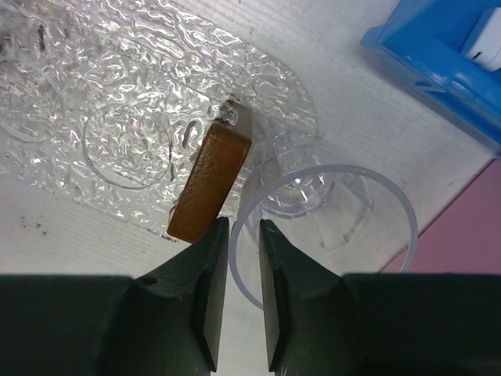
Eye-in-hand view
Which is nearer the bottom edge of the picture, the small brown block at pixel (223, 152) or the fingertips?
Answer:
The fingertips.
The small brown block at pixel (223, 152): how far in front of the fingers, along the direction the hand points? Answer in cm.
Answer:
1.1 centimeters.
